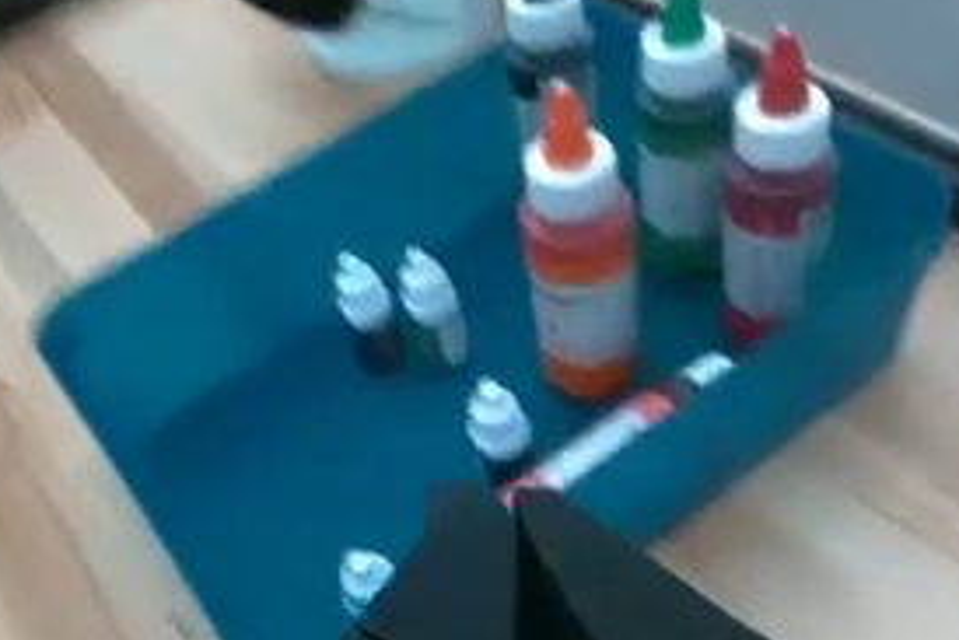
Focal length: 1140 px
The camera depth at the blue bin at column 281, row 452 is 42cm.
The orange-capped bottle at column 579, row 215 is approximately 3cm in width.
A string stretched from the blue bin at column 281, row 452 to the pink bottle at column 782, row 187 would measure 20cm.
